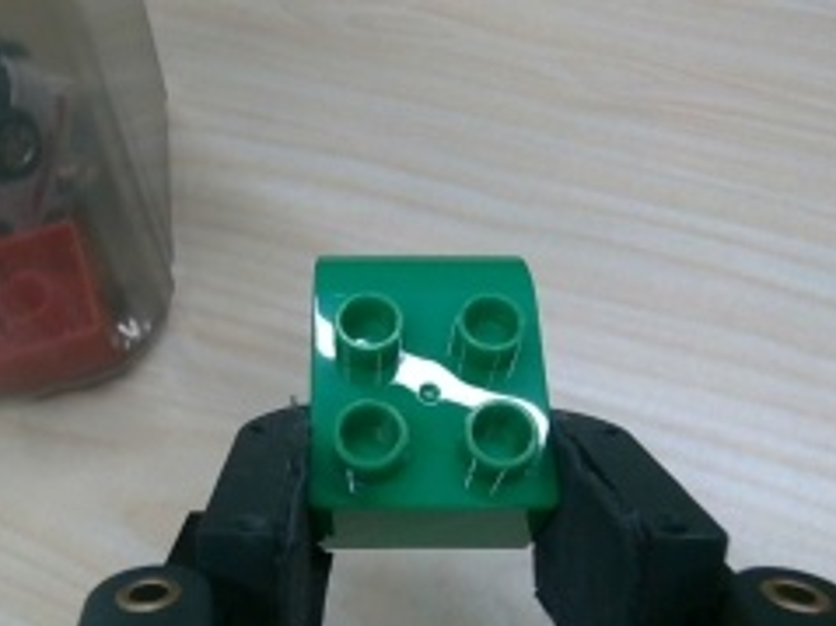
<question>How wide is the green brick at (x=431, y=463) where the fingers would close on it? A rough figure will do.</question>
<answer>About 0.03 meters across.</answer>
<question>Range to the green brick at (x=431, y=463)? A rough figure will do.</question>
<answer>Maybe 0.09 meters.</answer>
